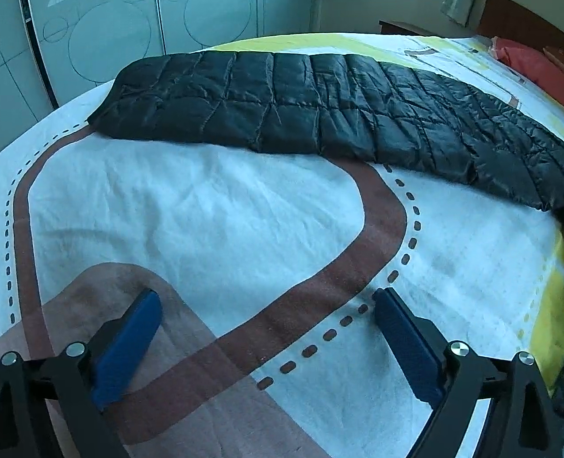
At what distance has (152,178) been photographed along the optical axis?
158 mm

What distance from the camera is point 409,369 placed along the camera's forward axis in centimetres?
8.1

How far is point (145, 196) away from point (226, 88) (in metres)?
0.12

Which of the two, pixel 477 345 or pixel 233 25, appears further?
pixel 233 25

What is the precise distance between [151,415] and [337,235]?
0.400 feet

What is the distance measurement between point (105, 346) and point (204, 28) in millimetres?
1938

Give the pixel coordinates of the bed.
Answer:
(203, 215)

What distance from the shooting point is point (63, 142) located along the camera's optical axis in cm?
18.1

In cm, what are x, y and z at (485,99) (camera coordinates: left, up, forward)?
(-24.3, 14.9, 22.7)

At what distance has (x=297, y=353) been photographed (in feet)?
0.34

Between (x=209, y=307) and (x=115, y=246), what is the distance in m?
0.07

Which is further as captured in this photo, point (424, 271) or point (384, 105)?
point (384, 105)

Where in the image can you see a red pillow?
(553, 78)

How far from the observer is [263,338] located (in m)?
0.11

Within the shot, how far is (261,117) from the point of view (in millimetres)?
186

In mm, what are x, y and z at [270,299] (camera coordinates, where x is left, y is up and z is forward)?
(5, -31, 117)

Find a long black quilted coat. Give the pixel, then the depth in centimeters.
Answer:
(313, 118), 18.5 centimeters

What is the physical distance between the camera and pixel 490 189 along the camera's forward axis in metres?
0.16

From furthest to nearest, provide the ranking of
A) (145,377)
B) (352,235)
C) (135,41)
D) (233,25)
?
1. (233,25)
2. (135,41)
3. (352,235)
4. (145,377)

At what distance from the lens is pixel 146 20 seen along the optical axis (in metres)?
1.11
